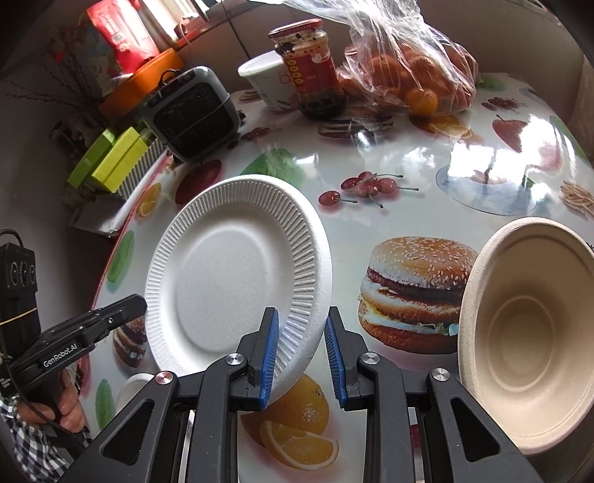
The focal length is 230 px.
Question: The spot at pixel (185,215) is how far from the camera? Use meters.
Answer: 0.190m.

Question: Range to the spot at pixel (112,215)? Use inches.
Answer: 16.5in.

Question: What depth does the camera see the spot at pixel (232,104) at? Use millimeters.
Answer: 294mm.

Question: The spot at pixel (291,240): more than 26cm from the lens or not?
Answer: No.

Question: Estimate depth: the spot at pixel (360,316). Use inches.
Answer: 5.7in.

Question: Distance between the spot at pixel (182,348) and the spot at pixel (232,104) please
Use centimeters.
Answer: 32.0cm.

